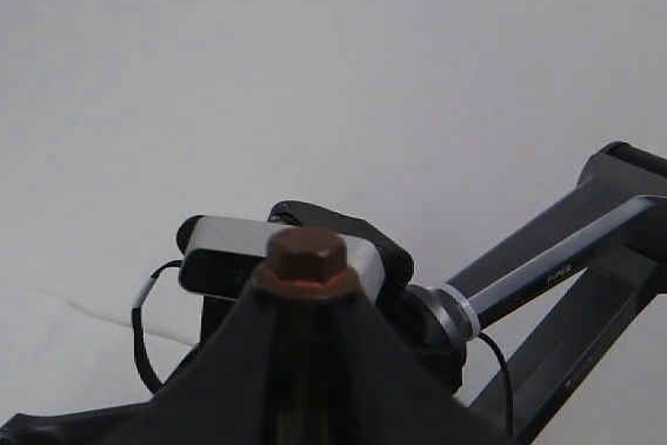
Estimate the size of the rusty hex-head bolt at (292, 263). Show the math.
Real size ≈ 1.6 cm
Edges: (262, 263), (346, 263)
Apparent size = 346 − 262 = 84 px
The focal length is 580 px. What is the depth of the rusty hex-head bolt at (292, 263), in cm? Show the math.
Distance from the camera = focal length × real size / apparent size = 580 × 1.6 / 84 = 11.0 cm
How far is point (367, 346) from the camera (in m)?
0.088
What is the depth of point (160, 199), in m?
0.647
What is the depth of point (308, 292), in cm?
10.0
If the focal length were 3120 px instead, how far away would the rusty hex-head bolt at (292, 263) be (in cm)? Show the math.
Distance from the camera = focal length × real size / apparent size = 3120 × 1.6 / 84 = 59.4 cm
